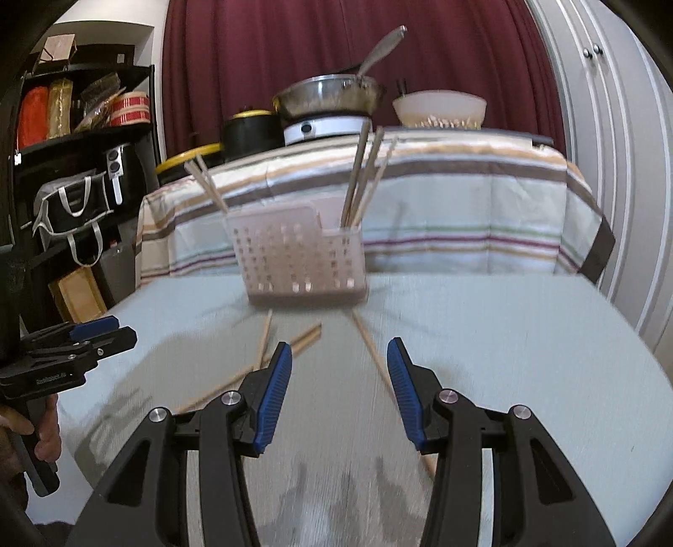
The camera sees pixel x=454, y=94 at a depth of 39 centimetres.
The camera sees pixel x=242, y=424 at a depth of 7 centimetres.
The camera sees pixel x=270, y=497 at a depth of 13 centimetres.
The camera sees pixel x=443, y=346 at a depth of 25 centimetres.
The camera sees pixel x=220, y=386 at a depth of 24 centimetres.
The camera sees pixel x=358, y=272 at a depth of 34 centimetres.
